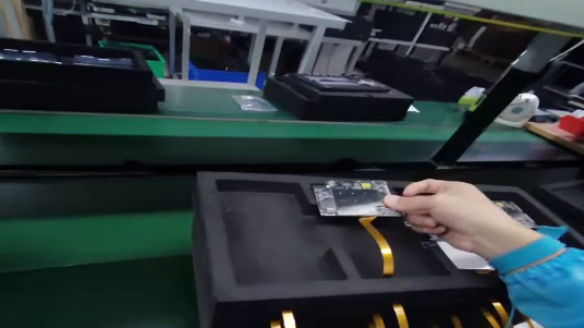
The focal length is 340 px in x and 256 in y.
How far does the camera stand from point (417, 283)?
300 millimetres

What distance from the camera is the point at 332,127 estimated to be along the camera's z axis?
112.9 cm

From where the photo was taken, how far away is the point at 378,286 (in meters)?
0.283

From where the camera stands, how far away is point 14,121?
2.531ft

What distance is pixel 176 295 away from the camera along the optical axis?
392 millimetres

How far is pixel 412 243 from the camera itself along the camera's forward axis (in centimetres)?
40.2

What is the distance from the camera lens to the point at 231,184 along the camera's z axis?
40.5 cm

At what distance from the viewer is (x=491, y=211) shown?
0.342 m

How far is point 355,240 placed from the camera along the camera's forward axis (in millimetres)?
371
